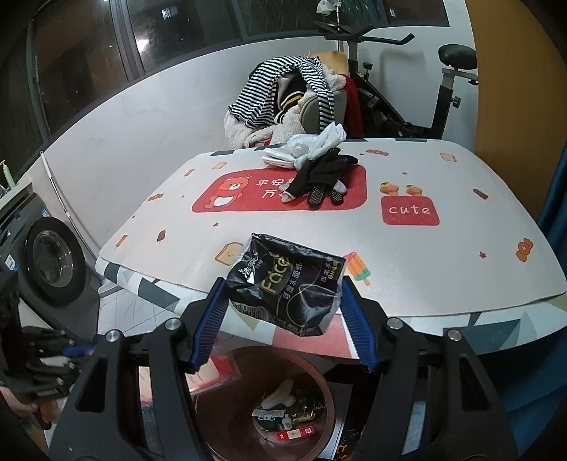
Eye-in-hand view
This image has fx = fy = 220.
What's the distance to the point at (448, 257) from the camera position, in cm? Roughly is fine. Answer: 22 centimetres from the camera.
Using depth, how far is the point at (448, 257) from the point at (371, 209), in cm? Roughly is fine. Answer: Somewhere around 15 centimetres.
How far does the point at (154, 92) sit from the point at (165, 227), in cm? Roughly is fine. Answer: They're about 94 centimetres apart.
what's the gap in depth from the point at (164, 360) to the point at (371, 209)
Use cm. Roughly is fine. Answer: The point at (371, 209) sits 27 centimetres further back.
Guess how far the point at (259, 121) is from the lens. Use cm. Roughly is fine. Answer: About 95 centimetres.
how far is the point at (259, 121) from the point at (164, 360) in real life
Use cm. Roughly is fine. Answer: About 106 centimetres apart.
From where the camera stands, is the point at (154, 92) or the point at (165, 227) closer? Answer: The point at (165, 227), it seems.
